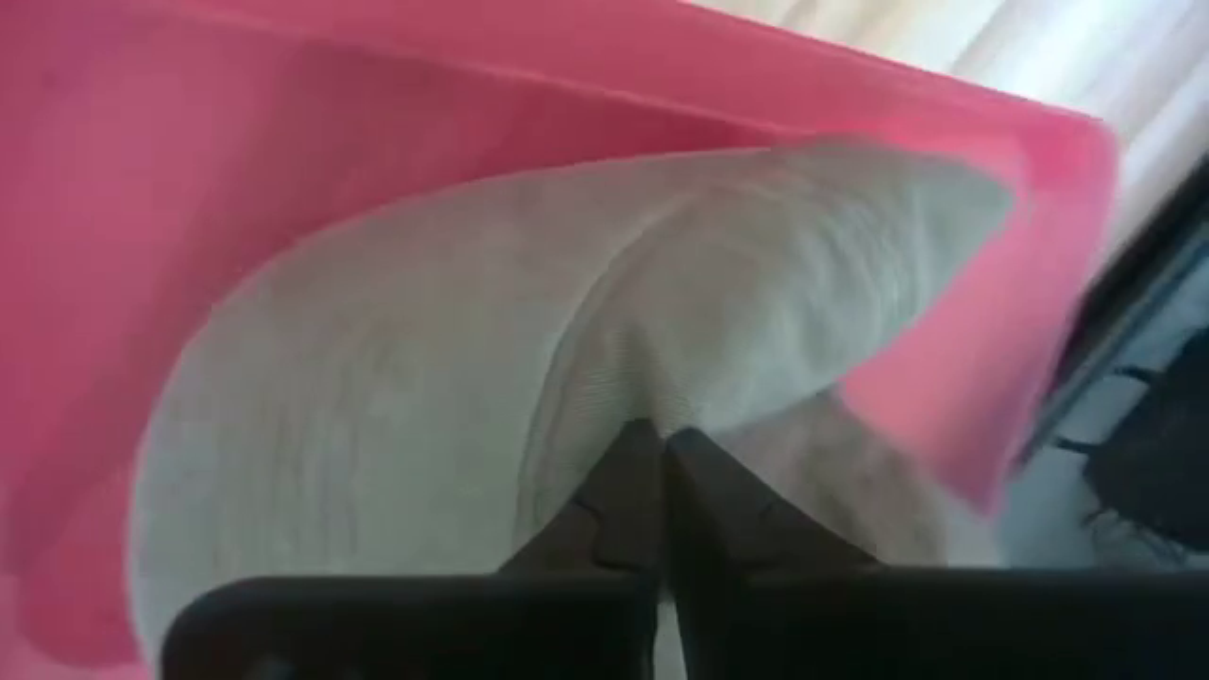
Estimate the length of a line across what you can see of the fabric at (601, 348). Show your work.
True size ≈ 19.9 cm
Endpoints: (141, 458), (959, 264)
Size in the image = √((959 − 141)² + (458 − 264)²) = 841 px
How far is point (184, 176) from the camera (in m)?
0.13
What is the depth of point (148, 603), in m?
0.14
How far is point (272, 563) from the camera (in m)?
0.13
